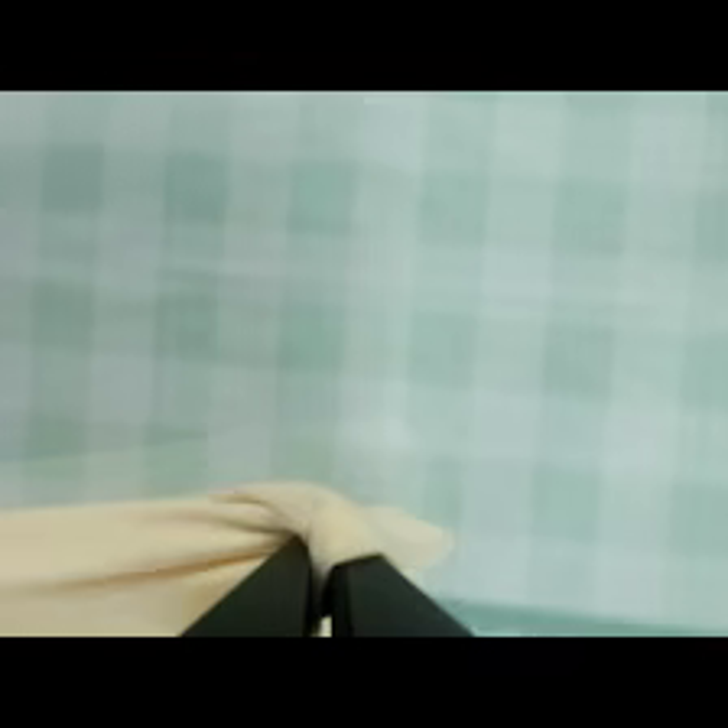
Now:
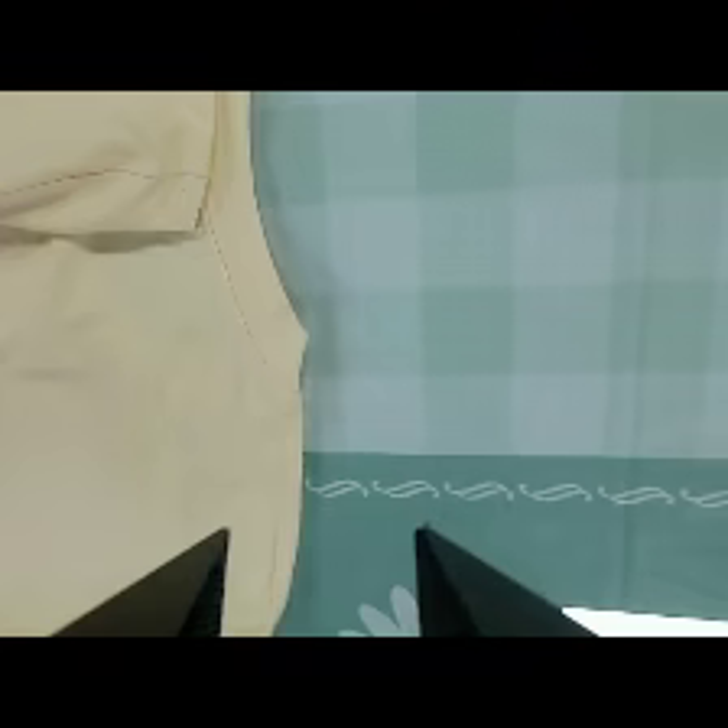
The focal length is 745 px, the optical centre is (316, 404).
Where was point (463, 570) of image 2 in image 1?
on the gripper
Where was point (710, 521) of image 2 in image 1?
out of view
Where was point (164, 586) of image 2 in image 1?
on the gripper
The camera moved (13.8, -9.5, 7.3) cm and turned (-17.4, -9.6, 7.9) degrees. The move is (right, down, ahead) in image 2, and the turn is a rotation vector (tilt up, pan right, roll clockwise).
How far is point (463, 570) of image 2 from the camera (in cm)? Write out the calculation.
In image 1: it moves with the camera, so can't triangulate
Depth ≈ 16.4 cm
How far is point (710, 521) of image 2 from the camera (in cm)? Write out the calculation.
In image 1: out of view, so can't triangulate
Depth ≈ 35.2 cm
